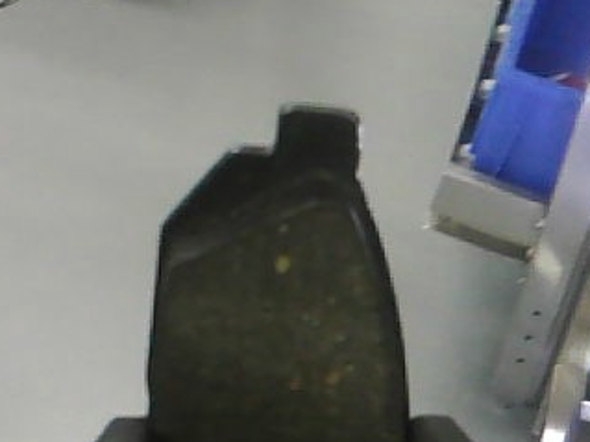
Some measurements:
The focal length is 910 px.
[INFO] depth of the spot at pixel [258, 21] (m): 2.0
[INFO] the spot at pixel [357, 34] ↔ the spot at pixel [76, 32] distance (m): 0.6
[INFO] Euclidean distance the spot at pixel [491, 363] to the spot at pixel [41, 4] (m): 1.3
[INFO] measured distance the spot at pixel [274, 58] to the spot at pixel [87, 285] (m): 0.7
